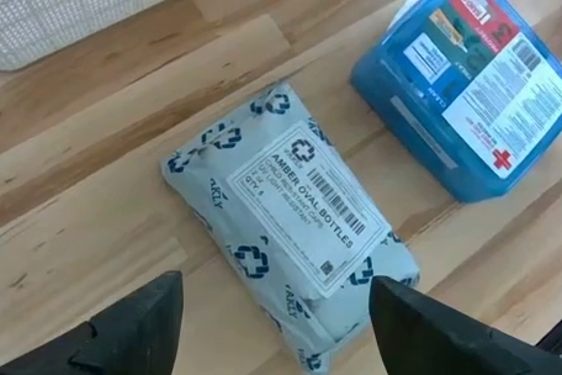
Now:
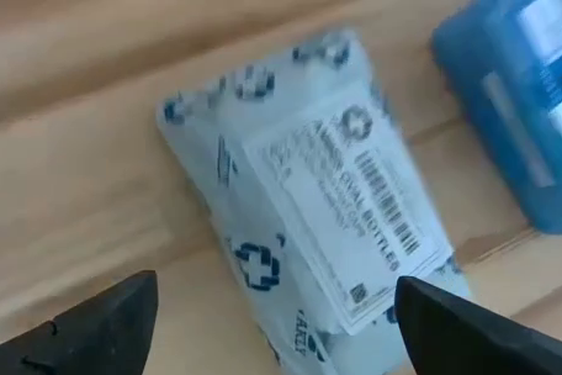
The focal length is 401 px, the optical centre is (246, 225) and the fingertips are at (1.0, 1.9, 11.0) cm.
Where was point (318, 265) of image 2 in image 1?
[294, 253]
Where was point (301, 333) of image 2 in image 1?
[290, 301]
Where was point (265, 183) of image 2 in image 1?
[247, 202]
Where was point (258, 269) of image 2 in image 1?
[252, 262]
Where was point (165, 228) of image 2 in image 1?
[181, 250]
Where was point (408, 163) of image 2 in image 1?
[346, 171]
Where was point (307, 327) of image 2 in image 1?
[294, 296]
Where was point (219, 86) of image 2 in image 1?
[202, 141]
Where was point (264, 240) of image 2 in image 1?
[253, 242]
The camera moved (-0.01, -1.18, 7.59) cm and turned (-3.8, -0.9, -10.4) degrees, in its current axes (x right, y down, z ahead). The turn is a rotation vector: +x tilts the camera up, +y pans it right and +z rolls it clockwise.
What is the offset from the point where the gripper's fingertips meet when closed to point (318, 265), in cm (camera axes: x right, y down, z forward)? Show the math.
In image 1: (294, 253)
Lens distortion: small
With the camera's turn undone = (294, 253) rotated by (3.8, 0.9, 10.4) degrees = (297, 235)
Shift in y = 235 - 265 = -30 px
Pixels from centre = 235 - 225 = 10 px
Depth = (focal length * move down - pixels from centre * move ahead) / shift = (401 * (-1.18) - 10 * 7.59) / (-30) = (-473.18 - 75.9) / (-30) = -549.08 / (-30) = 18.3 cm
Right of the camera = (x - centre x) * depth / focal length = (318 - 246) * 18.3 / 401 = 3.3 cm
Down from the camera = (y - centre y) * depth / focal length = (265 - 225) * 18.3 / 401 = 1.8 cm
Offset = (right, down, depth) - fingertips = (3.3, 1.8, 18.3) - (1.0, 1.9, 11.0) = (2.3, -0.1, 7.3) cm
Would the fingertips close on that exact spot? no
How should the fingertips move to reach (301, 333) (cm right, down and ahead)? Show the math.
In image 1: (290, 301)
Lens distortion: small
With the camera's turn undone = (290, 301) rotated by (3.8, 0.9, 10.4) degrees = (284, 281)
Shift in y = 281 - 333 = -52 px
Pixels from centre = 281 - 225 = 56 px
Depth = (focal length * move down - pixels from centre * move ahead) / shift = (401 * (-1.18) - 56 * 7.59) / (-52) = (-473.18 - 425.04) / (-52) = -898.22 / (-52) = 17.3 cm
Right of the camera = (x - centre x) * depth / focal length = (301 - 246) * 17.3 / 401 = 2.4 cm
Down from the camera = (y - centre y) * depth / focal length = (333 - 225) * 17.3 / 401 = 4.7 cm
Offset = (right, down, depth) - fingertips = (2.4, 4.7, 17.3) - (1.0, 1.9, 11.0) = (1.4, 2.8, 6.3) cm
Would the fingertips close on that exact spot? no
